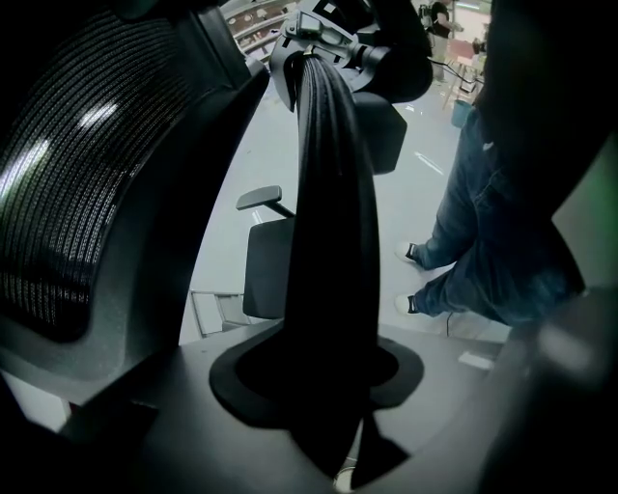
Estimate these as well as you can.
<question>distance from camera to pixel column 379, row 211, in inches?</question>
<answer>42.5 in</answer>
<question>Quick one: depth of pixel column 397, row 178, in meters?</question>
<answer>1.110 m</answer>
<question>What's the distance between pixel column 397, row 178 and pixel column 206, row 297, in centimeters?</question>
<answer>161.0 cm</answer>
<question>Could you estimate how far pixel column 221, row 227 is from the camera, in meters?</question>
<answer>1.695 m</answer>
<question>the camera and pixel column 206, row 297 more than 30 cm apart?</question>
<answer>yes</answer>
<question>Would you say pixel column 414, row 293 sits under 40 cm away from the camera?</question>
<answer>no</answer>
